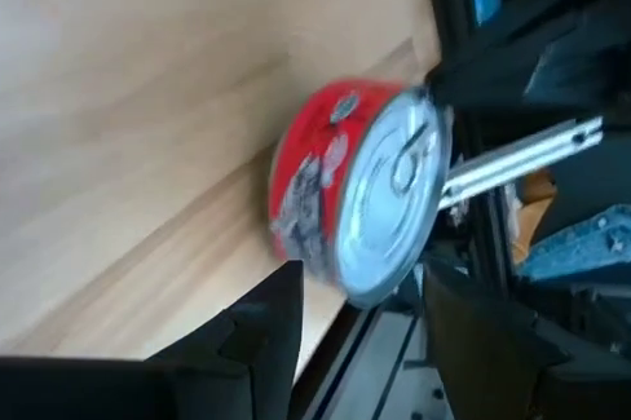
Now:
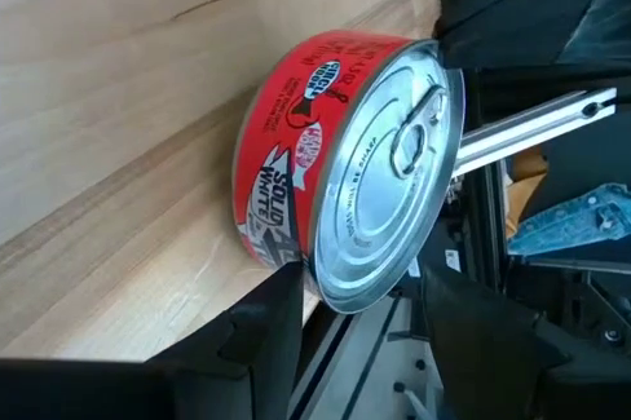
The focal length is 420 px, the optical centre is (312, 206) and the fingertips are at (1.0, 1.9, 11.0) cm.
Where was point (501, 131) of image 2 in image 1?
[498, 157]
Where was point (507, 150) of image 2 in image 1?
[506, 175]
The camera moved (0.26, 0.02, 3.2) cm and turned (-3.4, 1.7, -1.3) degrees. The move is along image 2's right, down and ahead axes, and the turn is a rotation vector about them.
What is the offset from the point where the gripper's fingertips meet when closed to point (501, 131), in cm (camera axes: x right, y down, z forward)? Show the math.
Match in image 1: (498, 157)
Lens distortion: small
Without the rotation = (498, 157) rotated by (3.4, -1.7, 1.3) degrees = (486, 136)
Parallax in x = 486 - 501 = -15 px
Pixels from centre = 486 - 312 = 174 px
Depth = (focal length * move right - pixels from centre * move ahead) / parallax = (420 * 0.26 - 174 * 3.2) / (-15) = (109.2 - 556.8) / (-15) = -447.6 / (-15) = 29.8 cm
Right of the camera = (x - centre x) * depth / focal length = (501 - 312) * 29.8 / 420 = 13.4 cm
Down from the camera = (y - centre y) * depth / focal length = (131 - 206) * 29.8 / 420 = -5.3 cm
From the fingertips = (right, down, depth) - fingertips = (13.4, -5.3, 29.8) - (1.0, 1.9, 11.0) = (12.4, -7.2, 18.8) cm
Between the fingers? no
